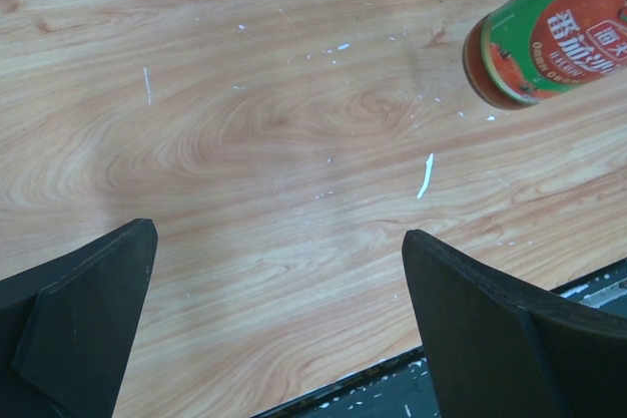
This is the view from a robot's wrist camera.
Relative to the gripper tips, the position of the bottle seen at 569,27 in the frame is higher.
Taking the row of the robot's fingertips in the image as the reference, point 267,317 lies below it.
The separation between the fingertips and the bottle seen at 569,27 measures 14.9 cm.
